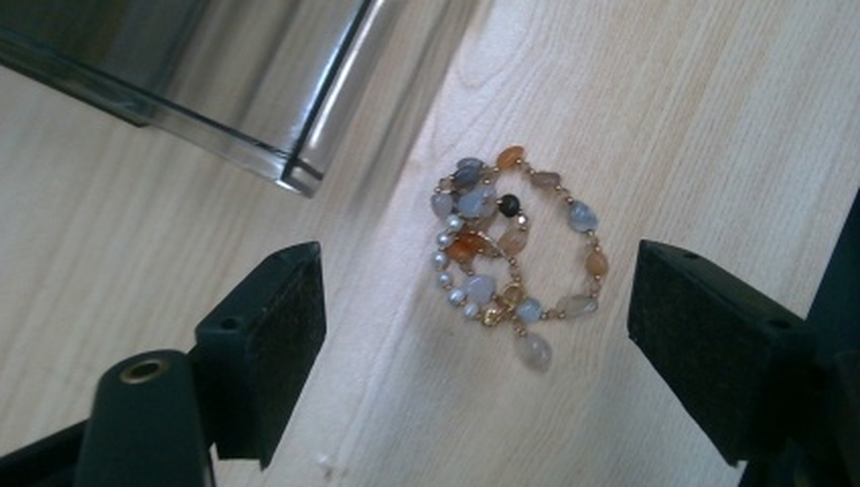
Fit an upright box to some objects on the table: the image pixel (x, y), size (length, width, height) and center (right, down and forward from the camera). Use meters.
beaded bracelet: [475, 222], [0.066, 0.053, 0.016], [0.027, 0.002, 0.142] m

